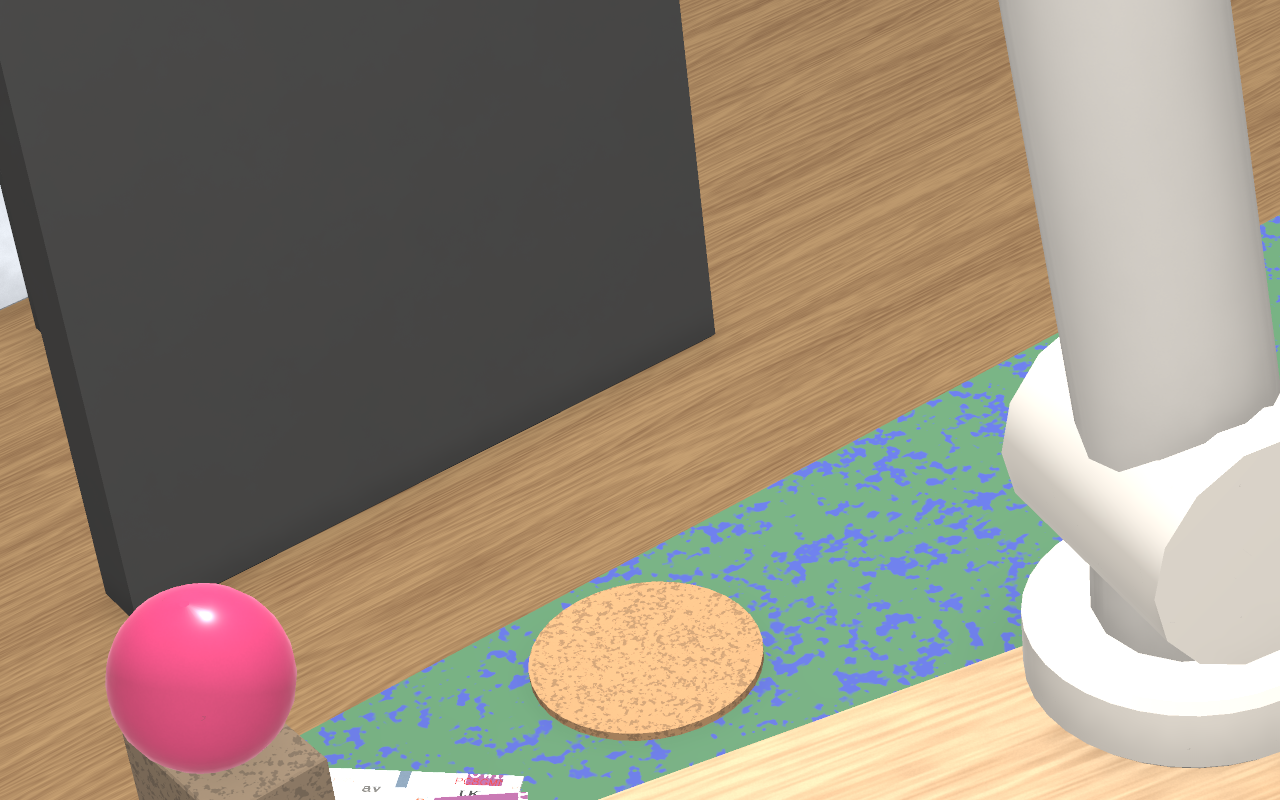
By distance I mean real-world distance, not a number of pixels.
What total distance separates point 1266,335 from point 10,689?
5.801 ft

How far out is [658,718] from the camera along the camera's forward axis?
54.90 inches

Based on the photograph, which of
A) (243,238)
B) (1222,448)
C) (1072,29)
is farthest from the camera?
(243,238)

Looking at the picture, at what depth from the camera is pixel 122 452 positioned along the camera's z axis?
2.80 metres

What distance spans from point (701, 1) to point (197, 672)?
2.63 m

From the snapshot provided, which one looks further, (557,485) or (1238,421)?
(557,485)

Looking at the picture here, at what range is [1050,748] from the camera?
1.36 m

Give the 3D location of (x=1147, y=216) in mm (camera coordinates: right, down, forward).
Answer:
(184, -66, 1210)

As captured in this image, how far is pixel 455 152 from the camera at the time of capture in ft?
9.44

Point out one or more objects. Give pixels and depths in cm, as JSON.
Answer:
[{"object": "ball", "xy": [201, 678], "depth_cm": 114.1}]

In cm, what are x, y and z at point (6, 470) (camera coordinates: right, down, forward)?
(-58.9, 6.6, 310.6)

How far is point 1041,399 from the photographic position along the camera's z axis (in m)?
1.34

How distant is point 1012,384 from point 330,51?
1.29 m

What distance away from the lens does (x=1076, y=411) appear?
4.291 ft

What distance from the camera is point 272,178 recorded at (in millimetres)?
2773

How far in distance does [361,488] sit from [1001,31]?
99.8 cm

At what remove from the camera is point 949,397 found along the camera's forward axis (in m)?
1.57
